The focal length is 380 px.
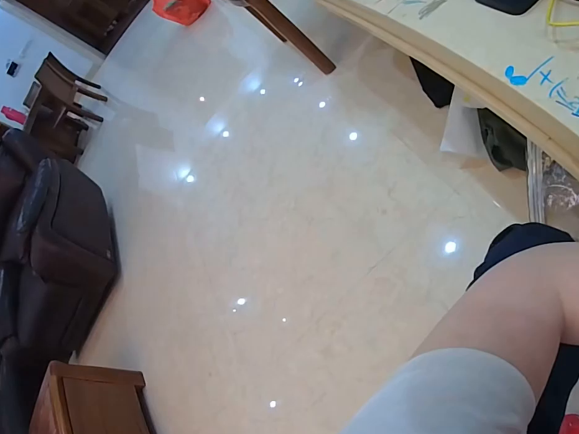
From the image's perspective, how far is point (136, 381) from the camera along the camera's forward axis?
1.451 m

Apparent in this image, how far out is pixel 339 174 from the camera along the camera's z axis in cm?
112.6

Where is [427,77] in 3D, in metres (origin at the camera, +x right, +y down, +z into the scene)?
(0.387, -0.420, 1.020)

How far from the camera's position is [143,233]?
1.860 metres

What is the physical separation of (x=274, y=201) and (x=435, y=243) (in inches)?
23.16

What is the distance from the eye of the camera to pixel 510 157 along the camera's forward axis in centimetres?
73.6

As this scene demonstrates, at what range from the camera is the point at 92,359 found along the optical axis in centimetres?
184.3

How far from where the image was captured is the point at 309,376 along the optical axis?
37.85 inches

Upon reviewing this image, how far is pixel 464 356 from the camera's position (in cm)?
18.5

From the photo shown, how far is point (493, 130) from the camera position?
0.720 meters

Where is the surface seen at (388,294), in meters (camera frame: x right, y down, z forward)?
(0.241, 0.189, 0.903)

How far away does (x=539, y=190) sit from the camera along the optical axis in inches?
26.77

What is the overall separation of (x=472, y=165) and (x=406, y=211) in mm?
205

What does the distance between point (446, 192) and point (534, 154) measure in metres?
0.258

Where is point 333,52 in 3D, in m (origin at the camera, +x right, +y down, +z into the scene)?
(0.145, -0.633, 1.369)
